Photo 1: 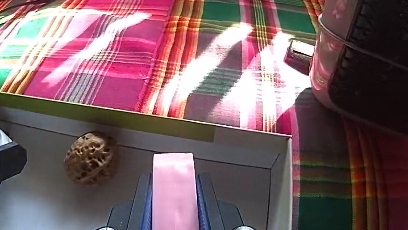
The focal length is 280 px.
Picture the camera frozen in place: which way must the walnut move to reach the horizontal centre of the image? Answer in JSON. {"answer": "right"}
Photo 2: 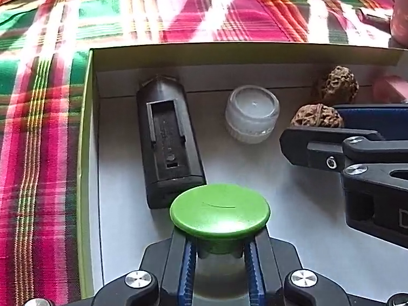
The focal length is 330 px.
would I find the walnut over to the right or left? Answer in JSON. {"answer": "right"}
